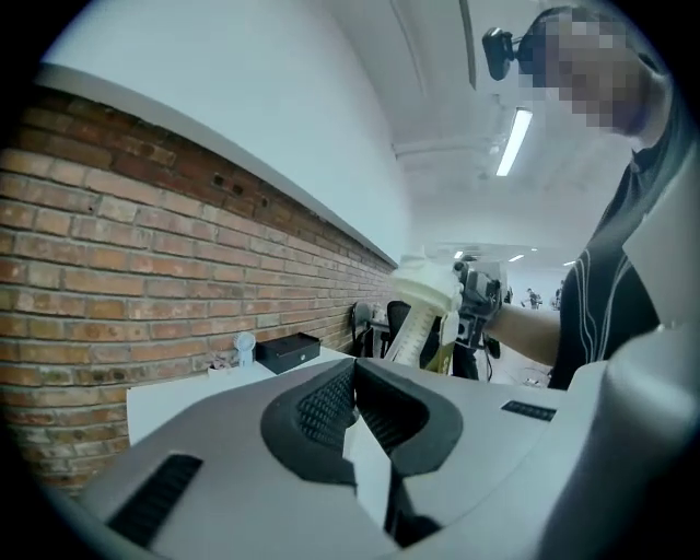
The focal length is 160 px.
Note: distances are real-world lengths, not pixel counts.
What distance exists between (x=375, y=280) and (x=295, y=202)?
121.2 cm

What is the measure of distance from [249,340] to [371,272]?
1262mm

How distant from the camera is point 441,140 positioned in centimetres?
140.3

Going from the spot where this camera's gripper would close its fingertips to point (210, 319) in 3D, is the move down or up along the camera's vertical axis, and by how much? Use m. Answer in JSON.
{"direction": "down", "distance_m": 0.073}

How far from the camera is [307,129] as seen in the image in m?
0.51

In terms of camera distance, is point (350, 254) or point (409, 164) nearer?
point (350, 254)

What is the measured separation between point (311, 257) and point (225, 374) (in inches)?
24.60

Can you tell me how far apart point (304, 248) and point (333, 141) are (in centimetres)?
55.6

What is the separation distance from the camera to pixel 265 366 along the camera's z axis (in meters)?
0.53

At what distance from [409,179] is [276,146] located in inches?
115.47

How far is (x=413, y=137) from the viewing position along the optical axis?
5.550 ft

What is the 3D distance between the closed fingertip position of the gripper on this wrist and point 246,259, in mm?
573

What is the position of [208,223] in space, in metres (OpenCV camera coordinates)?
(-0.428, -0.169, 0.393)

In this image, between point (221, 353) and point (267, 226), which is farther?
point (267, 226)

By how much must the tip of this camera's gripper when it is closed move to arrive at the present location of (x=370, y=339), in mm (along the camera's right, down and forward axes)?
(174, 495, 1340)

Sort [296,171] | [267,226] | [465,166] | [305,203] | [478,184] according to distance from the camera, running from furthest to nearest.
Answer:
1. [478,184]
2. [465,166]
3. [305,203]
4. [267,226]
5. [296,171]

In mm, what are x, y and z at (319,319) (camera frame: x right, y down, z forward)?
(-175, 232, 924)

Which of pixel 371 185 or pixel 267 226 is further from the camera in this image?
pixel 371 185

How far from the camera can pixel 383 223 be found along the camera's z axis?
4.606 feet

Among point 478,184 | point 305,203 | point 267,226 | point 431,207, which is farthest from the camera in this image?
point 431,207

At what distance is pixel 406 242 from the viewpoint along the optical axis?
2.50 m

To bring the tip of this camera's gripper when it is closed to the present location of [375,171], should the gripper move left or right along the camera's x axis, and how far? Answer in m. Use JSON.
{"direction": "right", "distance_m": 0.198}

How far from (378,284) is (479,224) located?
251.3 centimetres

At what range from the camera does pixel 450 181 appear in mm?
2376

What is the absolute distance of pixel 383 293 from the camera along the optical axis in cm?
201.2

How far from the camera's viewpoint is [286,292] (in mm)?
698

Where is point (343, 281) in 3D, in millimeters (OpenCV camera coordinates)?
(-44, 14, 1139)
